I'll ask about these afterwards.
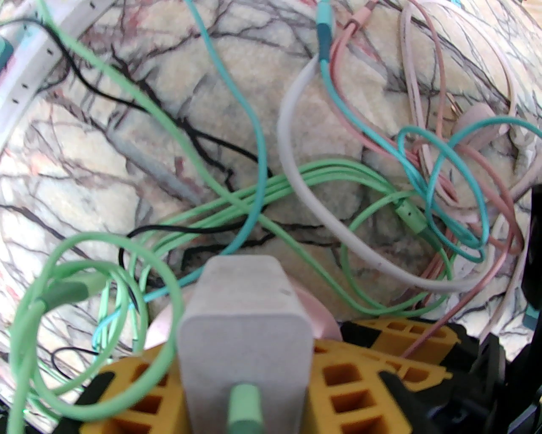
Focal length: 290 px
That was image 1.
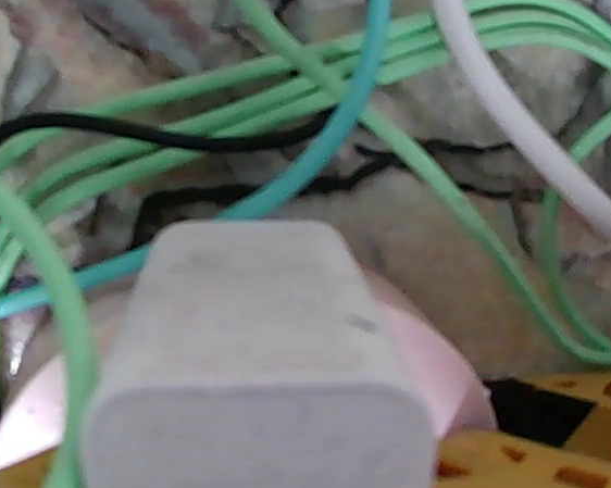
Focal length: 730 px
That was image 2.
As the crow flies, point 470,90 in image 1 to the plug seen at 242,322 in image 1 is 20.9 cm.
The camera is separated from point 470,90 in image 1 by 13.5 cm.
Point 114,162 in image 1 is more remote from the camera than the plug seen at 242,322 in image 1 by 9.0 cm.
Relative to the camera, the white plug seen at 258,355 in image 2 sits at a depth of 6.5 cm.
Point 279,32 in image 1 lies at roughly 13.9 cm from the camera.
